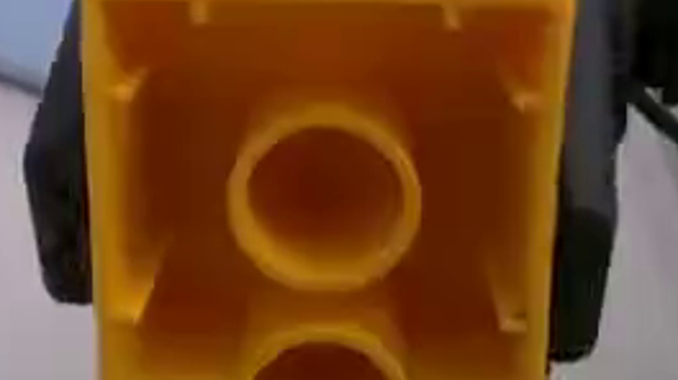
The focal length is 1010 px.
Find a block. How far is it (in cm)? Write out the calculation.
Position in the image: (330, 332)
Edge pixels: (98, 324), (545, 324)
Apparent size = 545 - 98 = 447 px
Real size ~ 3.4 cm
Depth = focal length * real size / apparent size = 1010 * 3.4 / 447 = 7.7 cm
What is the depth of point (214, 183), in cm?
8.0
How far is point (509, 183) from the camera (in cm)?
7.7
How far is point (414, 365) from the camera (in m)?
0.078
